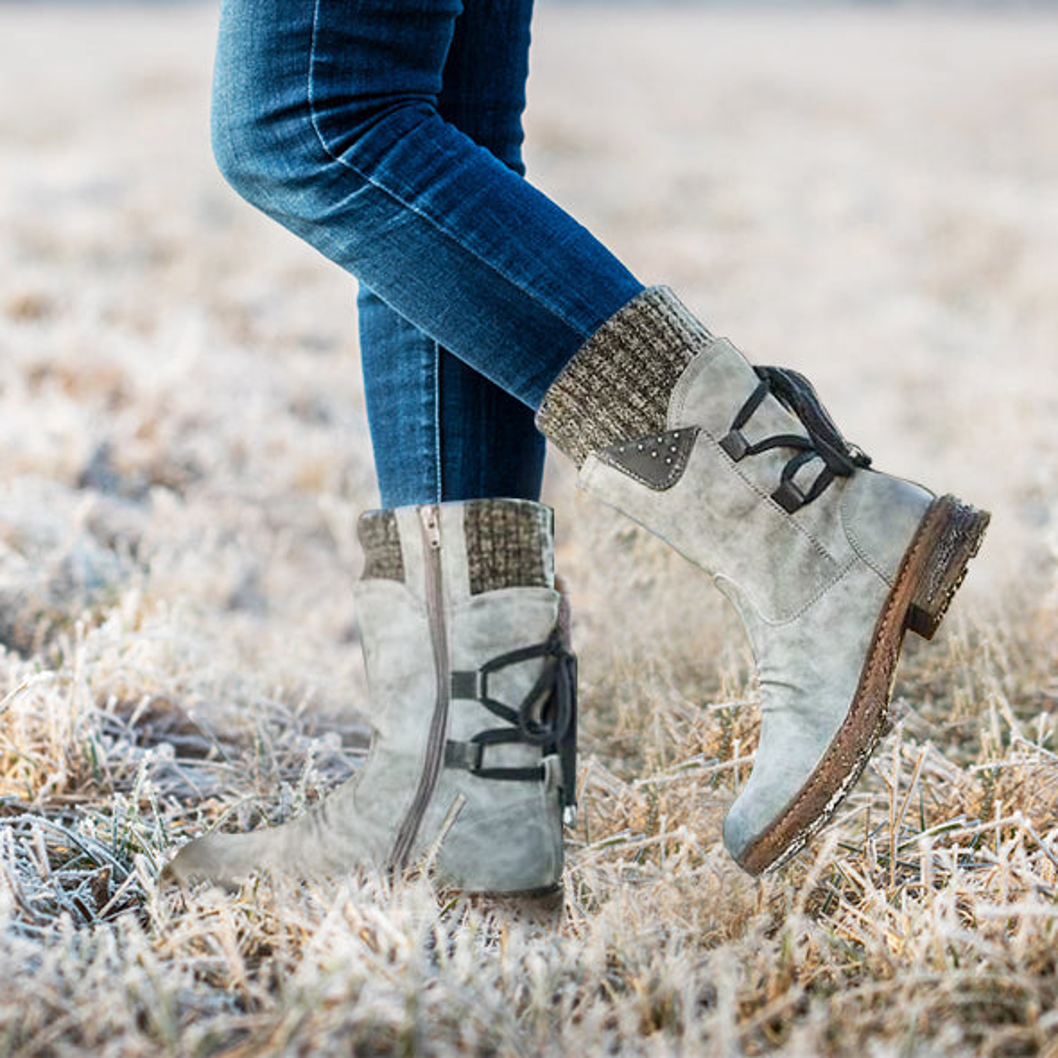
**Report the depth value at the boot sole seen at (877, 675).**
40.5 inches

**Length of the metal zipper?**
9.4 inches

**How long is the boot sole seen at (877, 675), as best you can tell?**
10.1 inches

